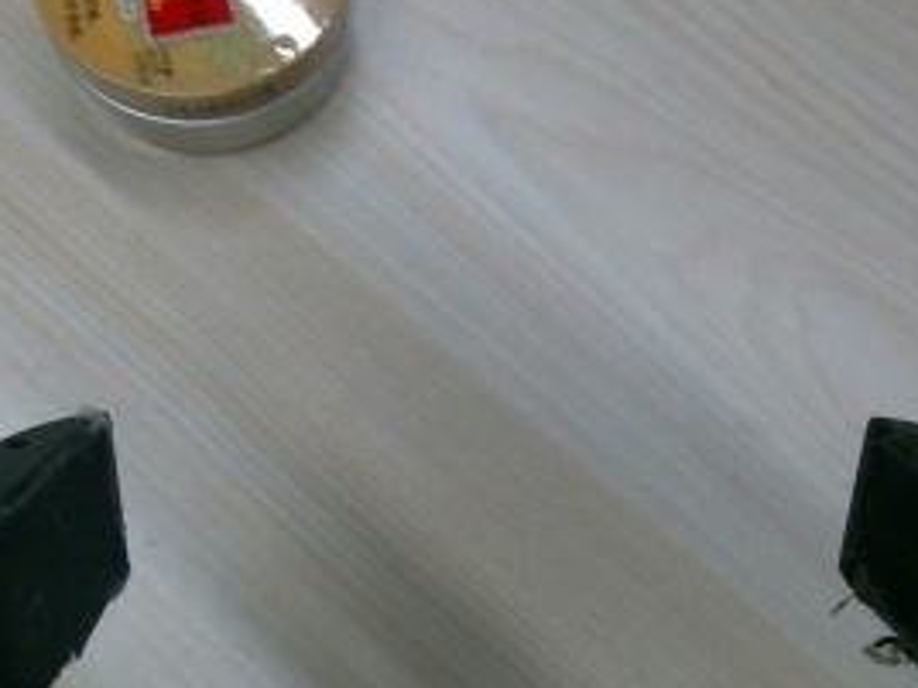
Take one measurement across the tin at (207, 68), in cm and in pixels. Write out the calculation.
Physical size ≈ 5.8 cm
Endpoints: (70, 68), (340, 68)
Apparent size = 340 - 70 = 270 px
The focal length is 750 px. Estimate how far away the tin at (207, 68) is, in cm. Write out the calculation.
Distance from the camera = focal length × physical size / apparent size = 750 × 5.8 / 270 = 16.1 cm
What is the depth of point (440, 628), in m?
0.159
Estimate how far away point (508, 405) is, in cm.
17.0
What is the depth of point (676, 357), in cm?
17.4
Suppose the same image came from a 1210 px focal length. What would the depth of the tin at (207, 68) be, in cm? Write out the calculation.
Distance from the camera = focal length × physical size / apparent size = 1210 × 5.8 / 270 = 26.0 cm
